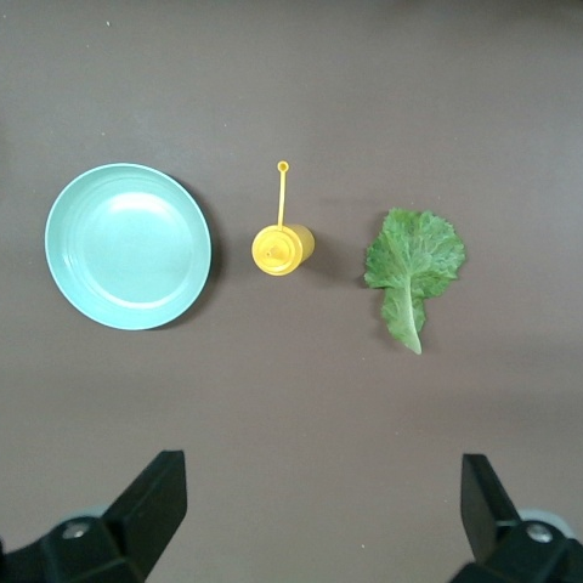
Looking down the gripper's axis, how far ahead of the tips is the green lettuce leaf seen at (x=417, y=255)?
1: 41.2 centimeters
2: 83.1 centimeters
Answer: 1
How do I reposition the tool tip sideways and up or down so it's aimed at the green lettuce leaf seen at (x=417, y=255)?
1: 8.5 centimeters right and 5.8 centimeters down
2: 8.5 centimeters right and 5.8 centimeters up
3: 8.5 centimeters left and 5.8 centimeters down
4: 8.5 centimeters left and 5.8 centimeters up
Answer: 2
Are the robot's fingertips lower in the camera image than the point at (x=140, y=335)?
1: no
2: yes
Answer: 2
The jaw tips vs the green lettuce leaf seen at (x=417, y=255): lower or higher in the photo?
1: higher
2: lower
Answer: 2
